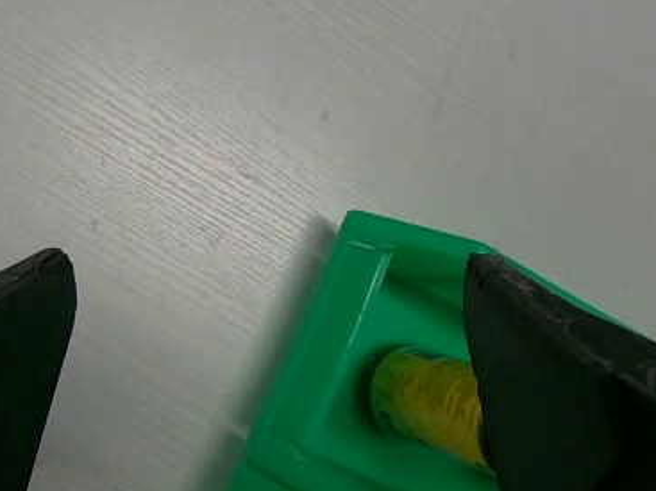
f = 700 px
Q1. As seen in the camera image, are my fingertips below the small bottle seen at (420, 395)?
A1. No

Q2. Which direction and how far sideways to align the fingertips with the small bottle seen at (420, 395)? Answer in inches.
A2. 2.4 inches to the right

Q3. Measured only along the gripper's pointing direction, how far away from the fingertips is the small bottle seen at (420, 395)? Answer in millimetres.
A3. Around 39 millimetres

